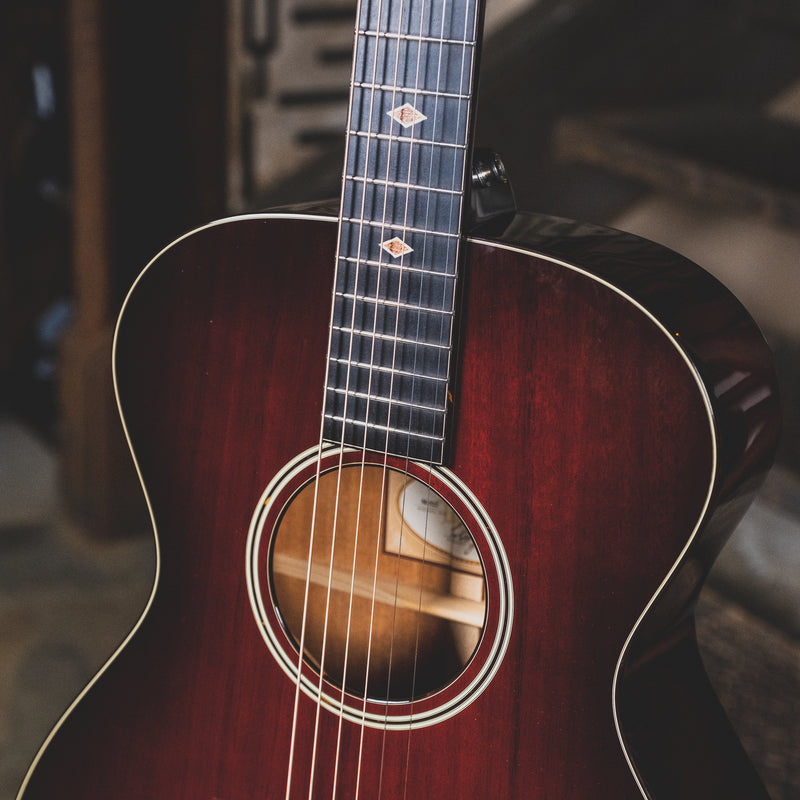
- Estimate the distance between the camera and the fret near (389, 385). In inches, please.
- 26.6 in
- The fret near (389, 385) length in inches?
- 2.2 in
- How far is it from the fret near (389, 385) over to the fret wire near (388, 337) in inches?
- 0.9 in
